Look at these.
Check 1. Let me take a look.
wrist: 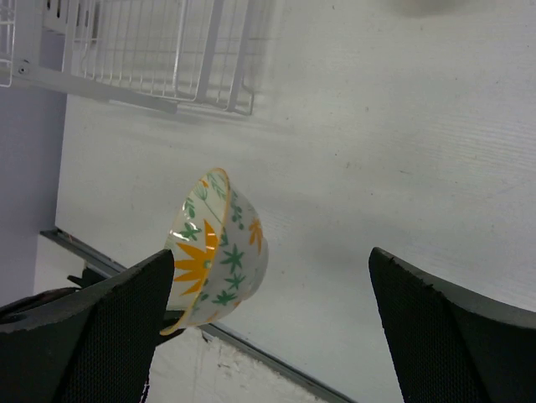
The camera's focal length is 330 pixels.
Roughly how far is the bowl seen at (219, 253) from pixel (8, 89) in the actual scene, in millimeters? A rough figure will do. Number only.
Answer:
715
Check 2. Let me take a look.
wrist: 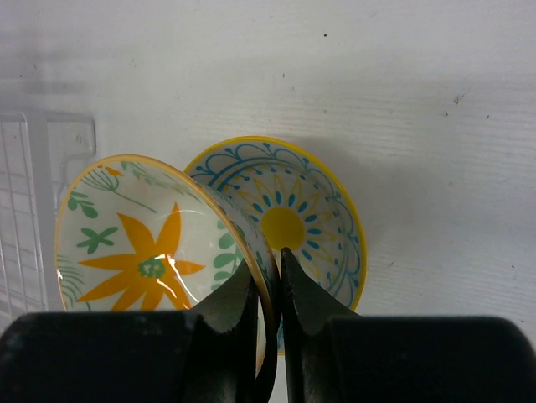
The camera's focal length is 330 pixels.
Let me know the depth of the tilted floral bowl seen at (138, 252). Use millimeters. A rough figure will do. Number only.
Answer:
166
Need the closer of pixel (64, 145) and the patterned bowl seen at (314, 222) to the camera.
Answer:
patterned bowl seen at (314, 222)
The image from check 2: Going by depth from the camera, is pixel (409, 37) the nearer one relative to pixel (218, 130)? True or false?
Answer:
True.
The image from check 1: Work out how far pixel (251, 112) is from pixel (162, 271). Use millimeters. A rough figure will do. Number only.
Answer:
344
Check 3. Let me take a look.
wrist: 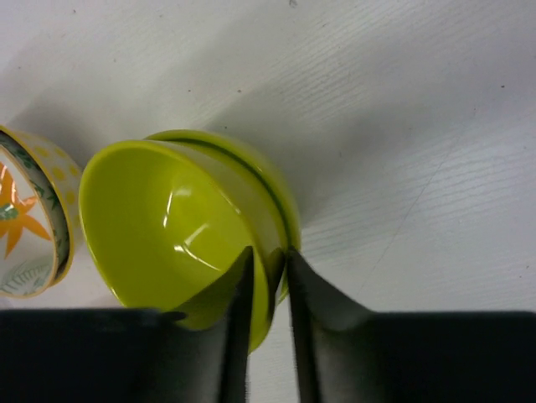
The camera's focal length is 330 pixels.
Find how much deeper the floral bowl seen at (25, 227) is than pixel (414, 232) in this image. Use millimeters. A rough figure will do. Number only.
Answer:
56
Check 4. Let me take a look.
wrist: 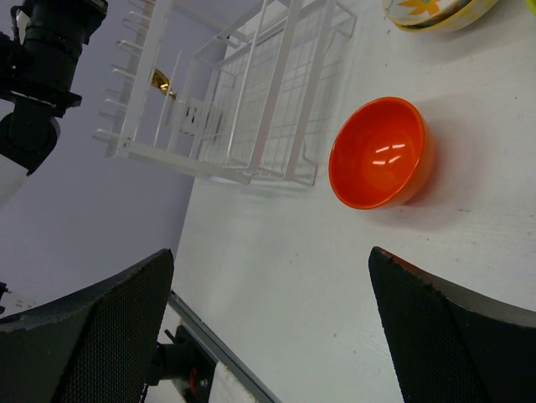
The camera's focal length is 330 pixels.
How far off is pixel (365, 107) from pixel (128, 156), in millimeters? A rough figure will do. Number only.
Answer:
282
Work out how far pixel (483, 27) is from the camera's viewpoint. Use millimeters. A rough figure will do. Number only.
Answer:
308
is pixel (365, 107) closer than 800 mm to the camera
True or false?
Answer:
True.
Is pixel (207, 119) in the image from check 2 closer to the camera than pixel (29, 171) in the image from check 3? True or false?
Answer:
False.
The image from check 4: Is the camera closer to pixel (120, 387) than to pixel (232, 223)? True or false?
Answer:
True.
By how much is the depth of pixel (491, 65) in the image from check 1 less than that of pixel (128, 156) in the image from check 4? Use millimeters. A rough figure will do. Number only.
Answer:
97
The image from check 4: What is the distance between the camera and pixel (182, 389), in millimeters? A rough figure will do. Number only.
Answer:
639
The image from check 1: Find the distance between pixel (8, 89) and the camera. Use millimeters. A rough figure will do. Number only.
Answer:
641
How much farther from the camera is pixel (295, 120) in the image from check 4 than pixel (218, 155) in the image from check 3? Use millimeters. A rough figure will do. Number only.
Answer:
388
